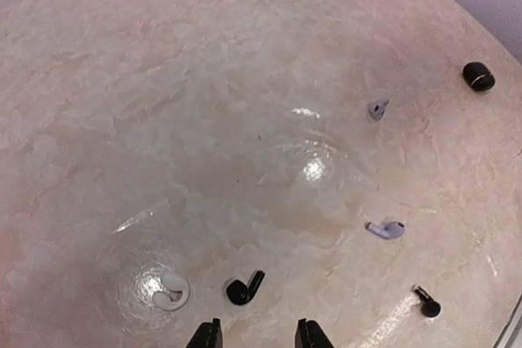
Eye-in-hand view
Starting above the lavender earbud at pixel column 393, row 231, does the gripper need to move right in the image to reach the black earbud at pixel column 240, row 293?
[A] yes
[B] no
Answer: B
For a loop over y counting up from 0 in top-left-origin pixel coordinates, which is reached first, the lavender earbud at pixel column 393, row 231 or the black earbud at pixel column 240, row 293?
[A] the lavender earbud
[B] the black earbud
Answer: A
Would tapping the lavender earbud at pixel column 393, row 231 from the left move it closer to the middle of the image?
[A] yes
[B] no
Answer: B
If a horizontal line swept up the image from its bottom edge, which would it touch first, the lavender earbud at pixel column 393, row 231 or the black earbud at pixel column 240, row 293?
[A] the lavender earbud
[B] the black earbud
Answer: B
